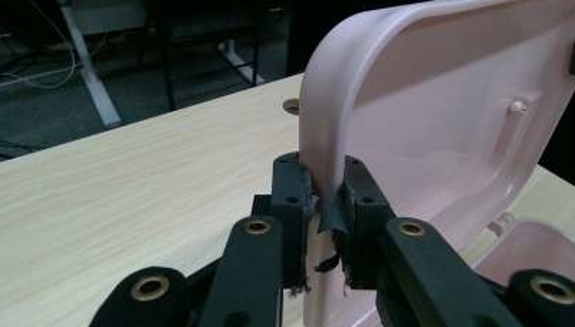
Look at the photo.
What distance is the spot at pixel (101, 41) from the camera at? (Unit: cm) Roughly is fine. 162 cm
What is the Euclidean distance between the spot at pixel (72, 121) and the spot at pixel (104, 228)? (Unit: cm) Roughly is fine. 131 cm
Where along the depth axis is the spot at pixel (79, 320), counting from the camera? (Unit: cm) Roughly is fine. 27 cm
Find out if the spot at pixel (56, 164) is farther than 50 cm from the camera no
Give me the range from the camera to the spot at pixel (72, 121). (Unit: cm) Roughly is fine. 138 cm
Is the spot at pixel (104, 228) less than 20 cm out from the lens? no
